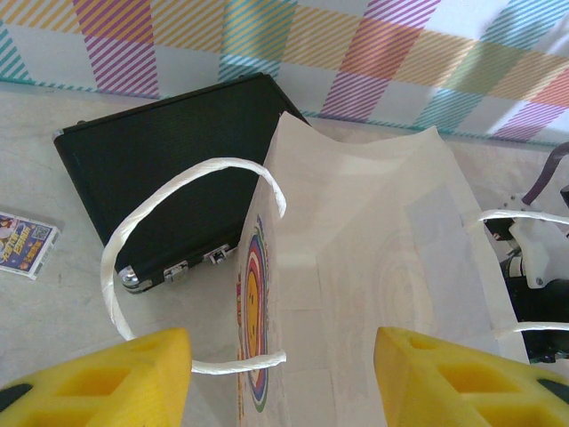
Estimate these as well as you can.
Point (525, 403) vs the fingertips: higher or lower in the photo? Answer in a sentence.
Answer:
Point (525, 403) is lower in the photo.
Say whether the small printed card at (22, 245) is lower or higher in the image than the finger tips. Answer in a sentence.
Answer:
In the image, the small printed card at (22, 245) appears higher than the finger tips.
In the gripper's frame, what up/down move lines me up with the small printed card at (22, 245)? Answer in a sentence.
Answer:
The gripper's vertical error to the small printed card at (22, 245), expressed in its own frame, is 123 millimeters down.
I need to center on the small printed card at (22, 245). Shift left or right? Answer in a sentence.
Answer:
The side of the gripper that the small printed card at (22, 245) is on is the left.
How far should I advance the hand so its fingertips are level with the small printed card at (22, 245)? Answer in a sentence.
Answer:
To be level with the small printed card at (22, 245), the gripper must still advance 257 millimeters.
